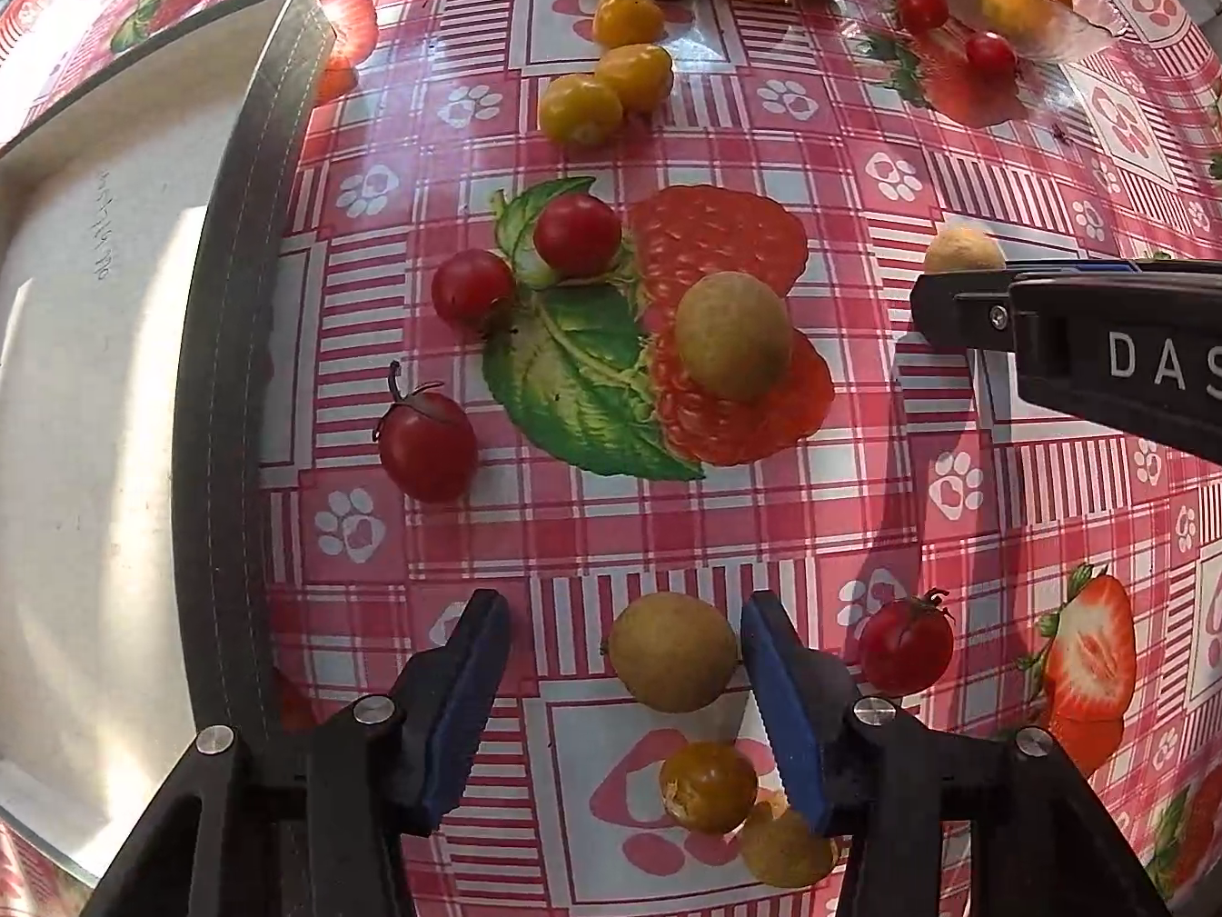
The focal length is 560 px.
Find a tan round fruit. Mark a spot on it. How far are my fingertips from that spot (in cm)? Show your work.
Where the fingertips would meet: at (624, 603), depth ≈ 13.1 cm
Tan round fruit: at (672, 647), depth ≈ 10.7 cm
Forward = object depth − fingertip depth = 10.7 − 13.1 = -2.4 cm
Right of the fingertips ≈ 1.0 cm
Down from the fingertips ≈ 0.3 cm
Total distance = √(forward² + right² + down²) = √((-2.4)² + 1.0² + 0.3²) = 2.6 cm
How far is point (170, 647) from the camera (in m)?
0.115
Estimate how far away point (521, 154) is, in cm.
14.0
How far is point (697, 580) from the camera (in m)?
0.129
